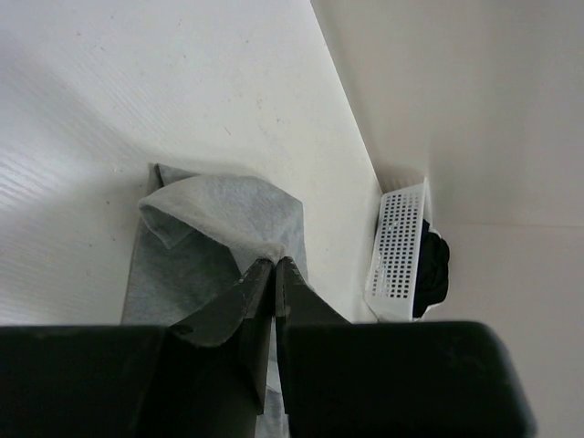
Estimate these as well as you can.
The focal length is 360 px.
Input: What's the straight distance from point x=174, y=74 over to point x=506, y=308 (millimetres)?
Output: About 881 mm.
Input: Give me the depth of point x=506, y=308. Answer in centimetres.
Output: About 82.9 cm.
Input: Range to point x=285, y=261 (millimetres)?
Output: About 133 mm.
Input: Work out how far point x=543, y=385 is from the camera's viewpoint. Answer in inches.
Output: About 29.0 in.
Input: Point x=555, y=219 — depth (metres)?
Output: About 0.827 m.
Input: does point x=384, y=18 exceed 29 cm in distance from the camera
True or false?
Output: True.
